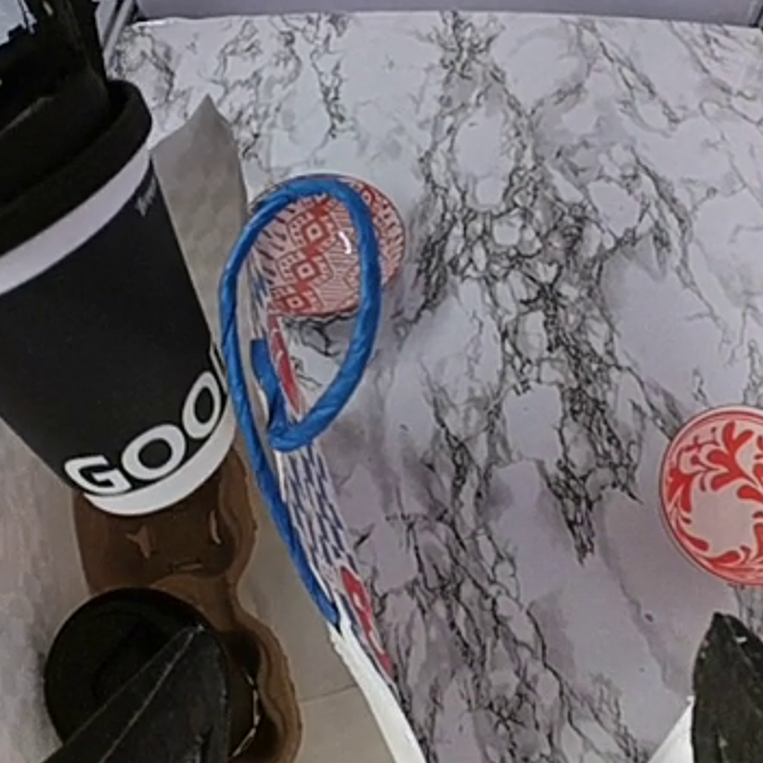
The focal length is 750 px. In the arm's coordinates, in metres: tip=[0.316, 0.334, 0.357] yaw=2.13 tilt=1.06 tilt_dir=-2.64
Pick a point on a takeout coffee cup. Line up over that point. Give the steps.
Takeout coffee cup: at (59, 319)
Where the gripper would land: (403, 724)
Gap right in the image ≈ -0.089 m
Gap up in the image ≈ 0.075 m
Image right, in the arm's axes = (cos(yaw), sin(yaw)) = (cos(2.13), sin(2.13)) = (-0.531, 0.848)
Image up, in the arm's axes = (-sin(yaw), cos(yaw)) = (-0.848, -0.531)
Move = gap right × image right + gap up × image up = -0.089 × (-0.531, 0.848) + 0.075 × (-0.848, -0.531) = (-0.016, -0.115) m
Goal = tip + move = (0.316, 0.334) + (-0.016, -0.115) = (0.300, 0.219) m
Length of the move = √((-0.016)² + (-0.115)²) = 0.116 m
Already lined up (within 0.02 m)? 0.116 ≥ 0.02, so no
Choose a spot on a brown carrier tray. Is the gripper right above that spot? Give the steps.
Brown carrier tray: at (191, 558)
Where the gripper would land: (403, 724)
Gap right in the image ≈ -0.131 m
Gap up in the image ≈ 0.094 m
Image right, in the arm's axes = (cos(yaw), sin(yaw)) = (cos(2.13), sin(2.13)) = (-0.531, 0.848)
Image up, in the arm's axes = (-sin(yaw), cos(yaw)) = (-0.848, -0.531)
Move = gap right × image right + gap up × image up = -0.131 × (-0.531, 0.848) + 0.094 × (-0.848, -0.531) = (-0.010, -0.161) m
Goal = tip + move = (0.316, 0.334) + (-0.010, -0.161) = (0.306, 0.173) m
Length of the move = √((-0.010)² + (-0.161)²) = 0.161 m
Lined up (within 0.02 m)? 0.161 ≥ 0.02, so no
